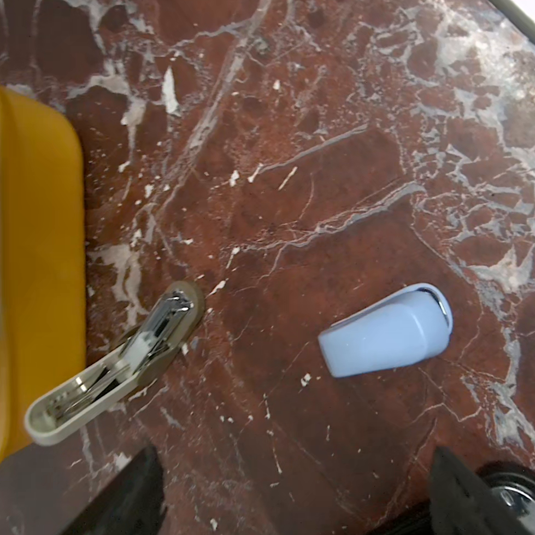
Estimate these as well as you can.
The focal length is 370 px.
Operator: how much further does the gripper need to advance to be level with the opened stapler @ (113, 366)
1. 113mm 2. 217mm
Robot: 1. 113mm
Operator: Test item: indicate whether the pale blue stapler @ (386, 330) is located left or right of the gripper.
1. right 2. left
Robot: 1. right
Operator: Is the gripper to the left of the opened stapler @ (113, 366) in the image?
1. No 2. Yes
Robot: 1. No
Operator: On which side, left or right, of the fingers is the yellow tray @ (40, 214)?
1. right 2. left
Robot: 2. left
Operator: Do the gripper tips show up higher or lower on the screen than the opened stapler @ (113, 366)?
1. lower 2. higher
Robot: 1. lower
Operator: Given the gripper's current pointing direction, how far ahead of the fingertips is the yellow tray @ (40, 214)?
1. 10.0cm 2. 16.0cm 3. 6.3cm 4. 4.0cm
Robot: 2. 16.0cm
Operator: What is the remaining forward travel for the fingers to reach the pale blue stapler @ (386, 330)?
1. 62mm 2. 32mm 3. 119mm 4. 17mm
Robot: 1. 62mm
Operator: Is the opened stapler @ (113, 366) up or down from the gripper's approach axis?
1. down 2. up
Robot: 1. down
